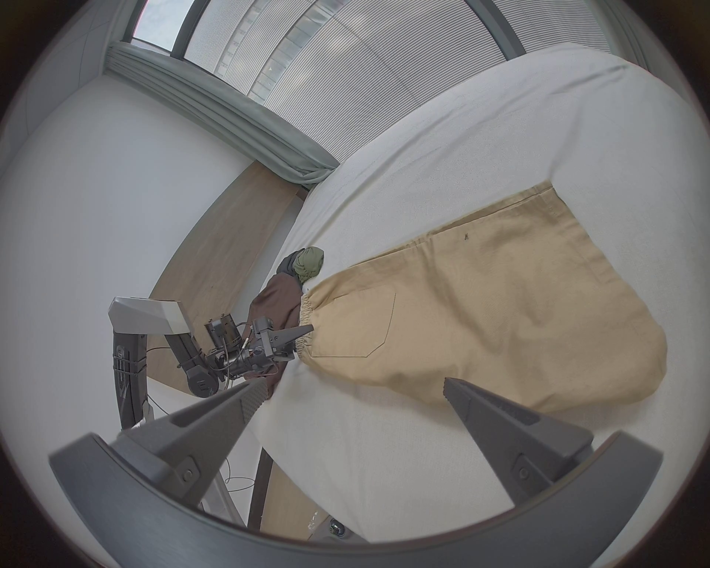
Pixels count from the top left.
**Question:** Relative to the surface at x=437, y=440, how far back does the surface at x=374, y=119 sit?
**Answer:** approximately 807 millimeters

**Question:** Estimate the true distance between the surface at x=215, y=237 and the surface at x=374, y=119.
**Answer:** approximately 1165 millimeters

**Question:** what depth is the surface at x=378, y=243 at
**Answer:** approximately 399 millimeters

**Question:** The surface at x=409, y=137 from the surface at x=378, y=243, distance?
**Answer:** approximately 496 millimeters

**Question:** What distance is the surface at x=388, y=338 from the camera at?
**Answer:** approximately 234 millimeters

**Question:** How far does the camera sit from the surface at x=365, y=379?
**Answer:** approximately 215 millimeters

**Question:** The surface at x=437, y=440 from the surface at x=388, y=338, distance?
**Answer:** approximately 130 millimeters

